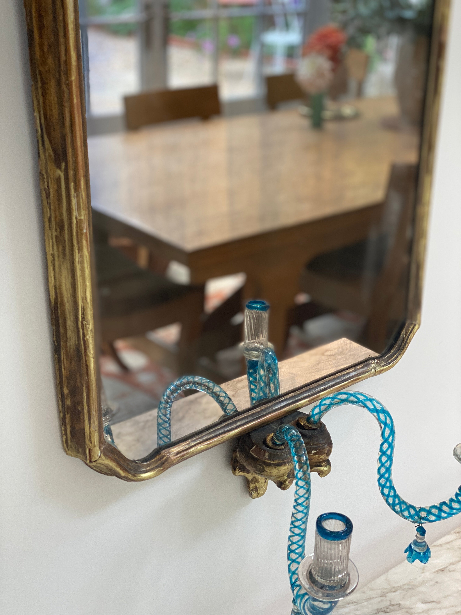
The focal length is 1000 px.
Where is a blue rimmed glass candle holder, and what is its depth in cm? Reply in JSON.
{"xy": [330, 560], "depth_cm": 85.4}
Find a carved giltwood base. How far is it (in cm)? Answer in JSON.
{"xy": [278, 459], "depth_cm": 88.4}
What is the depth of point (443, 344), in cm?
103.5
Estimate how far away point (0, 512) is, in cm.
81.6
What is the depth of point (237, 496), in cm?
92.3
